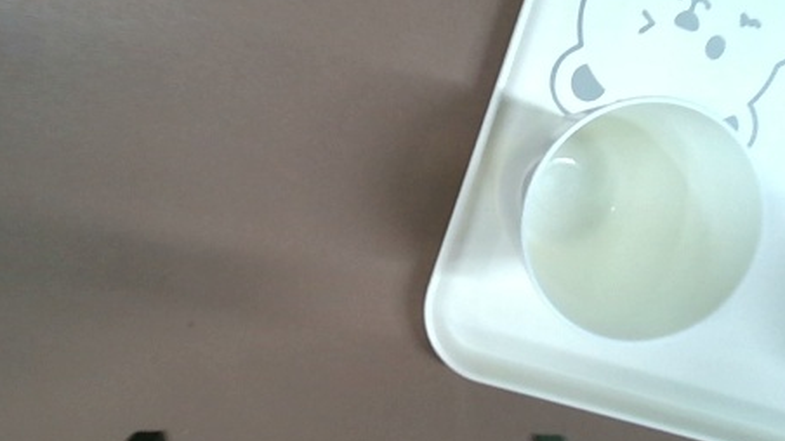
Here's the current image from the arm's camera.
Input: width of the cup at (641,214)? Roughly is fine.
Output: 3 in
